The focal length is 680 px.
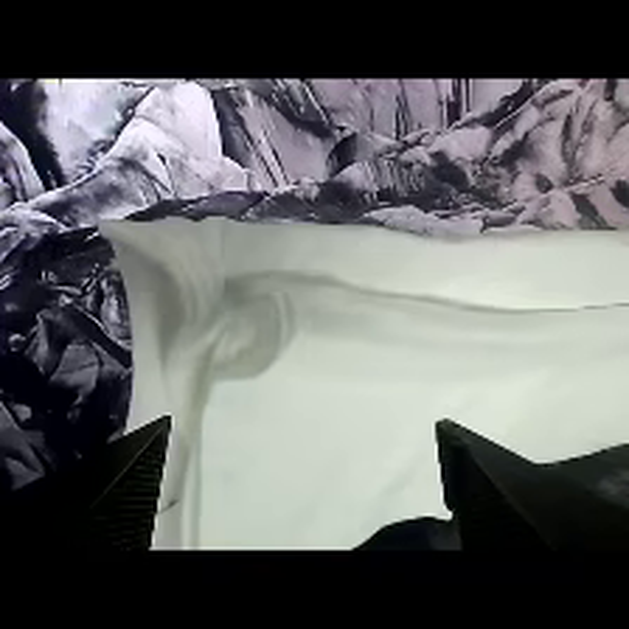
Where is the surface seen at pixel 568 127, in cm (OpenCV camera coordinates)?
(14.8, -10.7, 36.4)

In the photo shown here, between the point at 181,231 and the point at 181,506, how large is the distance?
13.9 cm

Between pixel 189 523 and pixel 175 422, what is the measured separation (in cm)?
6.1

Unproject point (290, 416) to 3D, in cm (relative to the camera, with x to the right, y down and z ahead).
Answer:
(-0.2, 4.6, 34.5)

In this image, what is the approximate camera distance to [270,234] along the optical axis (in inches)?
11.83

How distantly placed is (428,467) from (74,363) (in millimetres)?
227

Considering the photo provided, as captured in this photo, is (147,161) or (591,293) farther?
(591,293)

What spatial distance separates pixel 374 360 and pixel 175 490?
0.122 meters

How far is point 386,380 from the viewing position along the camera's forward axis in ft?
1.207

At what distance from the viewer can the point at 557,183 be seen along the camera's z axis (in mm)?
376

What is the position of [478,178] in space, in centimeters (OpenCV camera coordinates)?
(9.5, -7.6, 34.6)

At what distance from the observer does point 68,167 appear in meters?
0.248

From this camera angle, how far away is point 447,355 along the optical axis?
0.383 m

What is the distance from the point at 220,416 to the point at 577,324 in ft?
0.796

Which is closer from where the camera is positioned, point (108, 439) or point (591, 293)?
point (108, 439)

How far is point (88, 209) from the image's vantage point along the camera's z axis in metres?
0.258

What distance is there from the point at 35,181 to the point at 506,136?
9.08 inches

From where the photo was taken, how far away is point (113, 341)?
0.283 meters

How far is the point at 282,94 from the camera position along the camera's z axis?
278 millimetres

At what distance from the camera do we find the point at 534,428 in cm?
44.8
